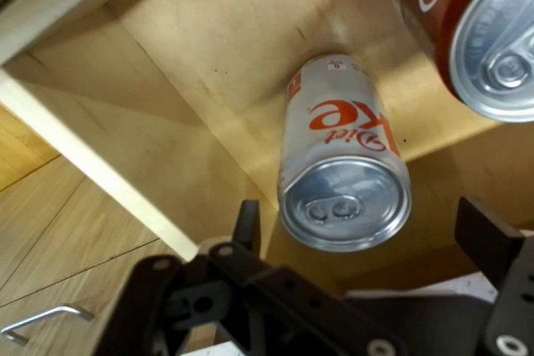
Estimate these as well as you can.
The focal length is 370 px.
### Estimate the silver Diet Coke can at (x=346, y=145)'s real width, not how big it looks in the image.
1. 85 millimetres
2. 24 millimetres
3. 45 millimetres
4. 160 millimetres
3. 45 millimetres

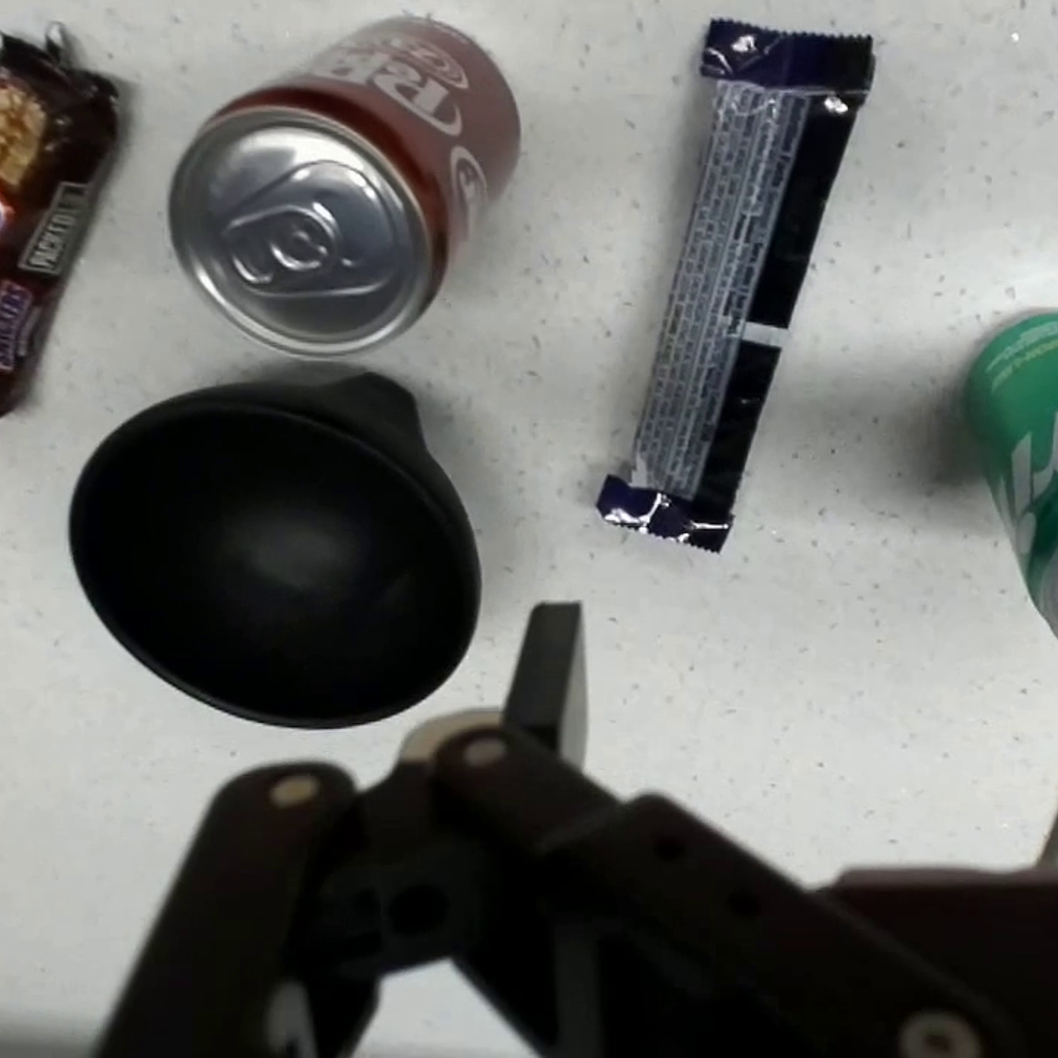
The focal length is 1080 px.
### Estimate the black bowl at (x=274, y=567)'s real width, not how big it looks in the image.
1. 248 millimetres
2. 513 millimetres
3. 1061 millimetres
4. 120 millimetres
4. 120 millimetres

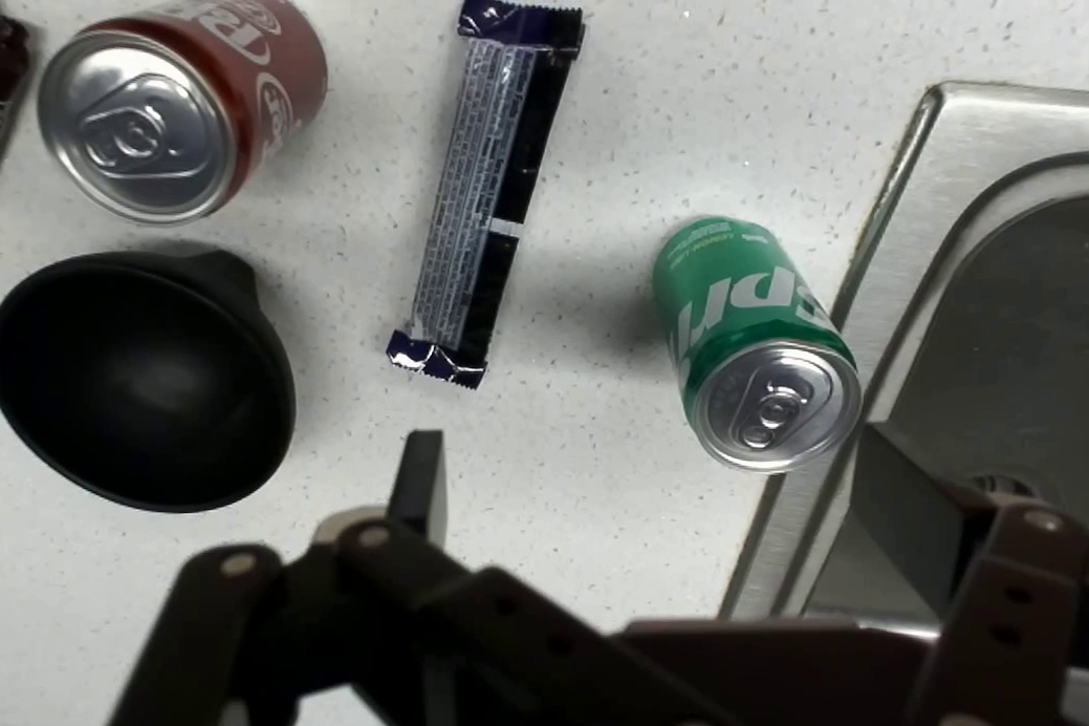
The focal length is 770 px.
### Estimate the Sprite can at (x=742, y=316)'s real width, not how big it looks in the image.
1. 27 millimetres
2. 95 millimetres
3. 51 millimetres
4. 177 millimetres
3. 51 millimetres

